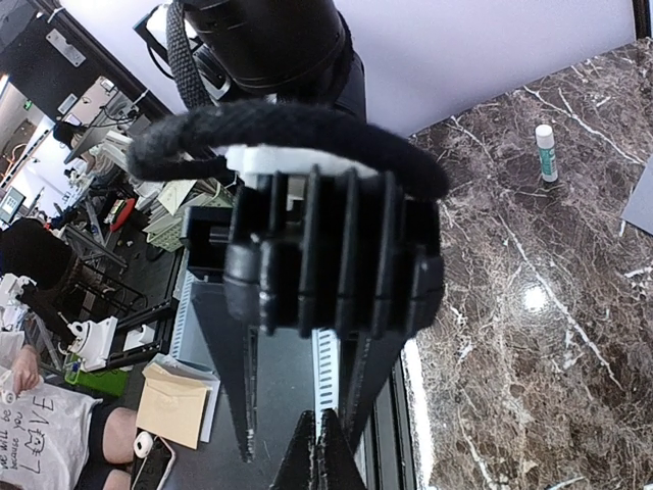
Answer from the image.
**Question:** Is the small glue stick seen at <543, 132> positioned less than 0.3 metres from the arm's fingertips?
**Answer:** No

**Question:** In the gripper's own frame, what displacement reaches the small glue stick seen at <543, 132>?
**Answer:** Right 0.285 metres, up 0.060 metres, forward 0.329 metres

